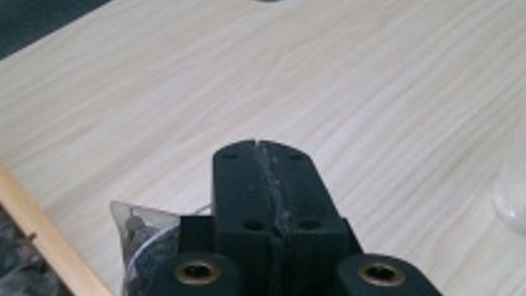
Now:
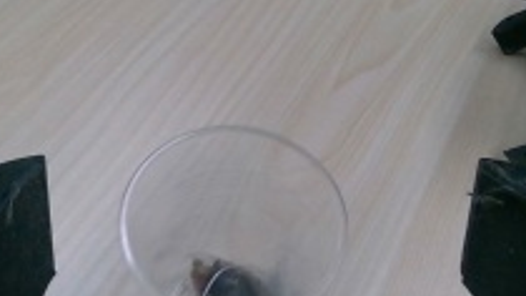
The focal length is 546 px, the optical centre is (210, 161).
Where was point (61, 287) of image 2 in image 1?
[406, 161]
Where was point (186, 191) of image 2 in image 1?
out of view
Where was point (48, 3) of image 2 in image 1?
out of view
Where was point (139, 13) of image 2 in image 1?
out of view
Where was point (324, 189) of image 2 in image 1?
out of view
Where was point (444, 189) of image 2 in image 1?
out of view
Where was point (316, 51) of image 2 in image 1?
out of view
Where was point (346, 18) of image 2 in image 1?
out of view
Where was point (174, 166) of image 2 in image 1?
out of view
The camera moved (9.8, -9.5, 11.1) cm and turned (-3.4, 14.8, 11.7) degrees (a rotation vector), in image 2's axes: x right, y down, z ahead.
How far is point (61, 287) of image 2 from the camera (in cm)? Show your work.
Same point in image 1: (406, 161)
Lens distortion: small
Without the rotation = (406, 161) rotated by (3.4, -14.8, -11.7) degrees = (252, 106)
Parallax in x = 252 - 61 = 191 px
Pixels from centre = 252 - 210 = 42 px
Depth = (focal length * move right - pixels from centre * move ahead) / parallax = (546 * 9.8 - 42 * 11.1) / 191 = (5350.8 - 466.2) / 191 = 4884.6 / 191 = 25.6 cm
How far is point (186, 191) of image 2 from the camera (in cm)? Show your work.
Same point in image 1: out of view, so can't triangulate
Depth ≈ 20.1 cm
